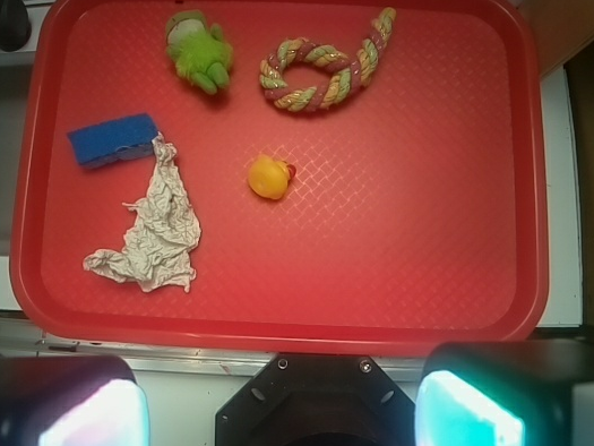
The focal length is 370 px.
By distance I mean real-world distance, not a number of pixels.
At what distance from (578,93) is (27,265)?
0.482 meters

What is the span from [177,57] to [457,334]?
302mm

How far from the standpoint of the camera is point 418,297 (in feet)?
0.961

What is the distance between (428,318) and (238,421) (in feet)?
0.528

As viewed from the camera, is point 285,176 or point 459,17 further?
point 459,17

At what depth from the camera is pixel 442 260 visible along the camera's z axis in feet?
0.977

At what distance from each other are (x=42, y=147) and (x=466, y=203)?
0.346 metres

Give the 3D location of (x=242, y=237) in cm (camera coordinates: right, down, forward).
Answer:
(-4.2, 1.1, 29.1)

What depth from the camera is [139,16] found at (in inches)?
12.21

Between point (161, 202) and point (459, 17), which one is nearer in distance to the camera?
point (161, 202)

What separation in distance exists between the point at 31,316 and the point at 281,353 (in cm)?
19.4

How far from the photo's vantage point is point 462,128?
1.029ft

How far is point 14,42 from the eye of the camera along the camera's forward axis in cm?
29.8

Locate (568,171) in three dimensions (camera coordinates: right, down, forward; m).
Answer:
(0.231, -0.044, 0.318)

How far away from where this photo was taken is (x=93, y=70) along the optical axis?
301 millimetres

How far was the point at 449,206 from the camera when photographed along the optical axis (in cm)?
30.4

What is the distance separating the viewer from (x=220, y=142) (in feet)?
0.983

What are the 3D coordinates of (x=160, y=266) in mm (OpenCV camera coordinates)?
(-105, 33, 278)

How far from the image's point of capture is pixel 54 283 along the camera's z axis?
0.277m

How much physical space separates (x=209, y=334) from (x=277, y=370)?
2.23 inches
